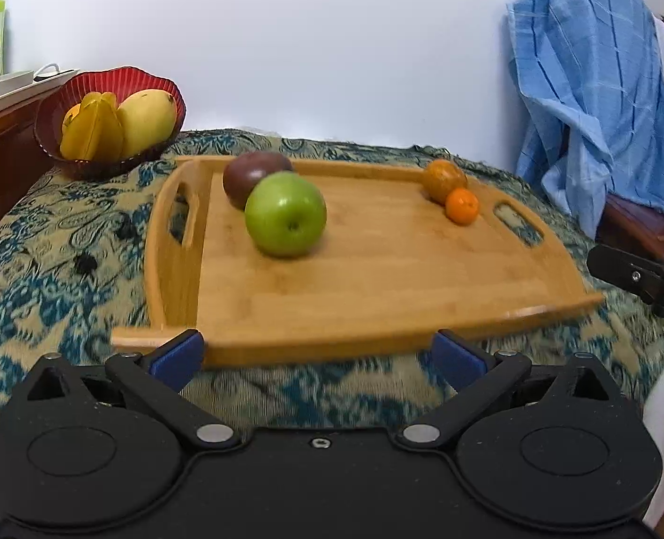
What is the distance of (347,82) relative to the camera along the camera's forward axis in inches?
23.68

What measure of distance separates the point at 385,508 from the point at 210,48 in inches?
26.28

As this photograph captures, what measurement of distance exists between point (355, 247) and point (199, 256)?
12.2 centimetres

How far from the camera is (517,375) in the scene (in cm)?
8.1

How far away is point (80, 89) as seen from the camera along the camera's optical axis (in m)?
0.372

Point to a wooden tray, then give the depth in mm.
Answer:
[369,279], 252 mm

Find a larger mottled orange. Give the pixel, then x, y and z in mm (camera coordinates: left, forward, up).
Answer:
[445,180], at (-121, 353, 93)

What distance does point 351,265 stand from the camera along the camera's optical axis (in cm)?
26.2

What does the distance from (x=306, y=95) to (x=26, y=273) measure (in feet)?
1.828

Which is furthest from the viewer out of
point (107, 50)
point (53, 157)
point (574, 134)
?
point (574, 134)

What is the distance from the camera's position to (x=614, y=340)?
25.1 cm

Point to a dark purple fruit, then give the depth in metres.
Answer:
(247,174), 0.279 metres

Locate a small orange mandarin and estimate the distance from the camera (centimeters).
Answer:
[461, 205], 33.3 centimeters

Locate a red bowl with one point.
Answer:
(86, 91)

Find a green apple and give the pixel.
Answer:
[285,214]

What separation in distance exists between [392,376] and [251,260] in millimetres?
125

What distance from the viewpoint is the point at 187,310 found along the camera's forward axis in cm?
19.0

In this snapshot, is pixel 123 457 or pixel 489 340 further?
pixel 489 340

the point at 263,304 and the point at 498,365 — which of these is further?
the point at 263,304

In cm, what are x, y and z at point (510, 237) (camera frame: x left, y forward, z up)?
(-18.8, 33.7, 3.1)

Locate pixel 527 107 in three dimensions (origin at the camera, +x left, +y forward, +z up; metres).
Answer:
(-0.459, 0.663, 0.365)

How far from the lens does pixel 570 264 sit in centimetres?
27.7

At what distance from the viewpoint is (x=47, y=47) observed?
0.398 meters
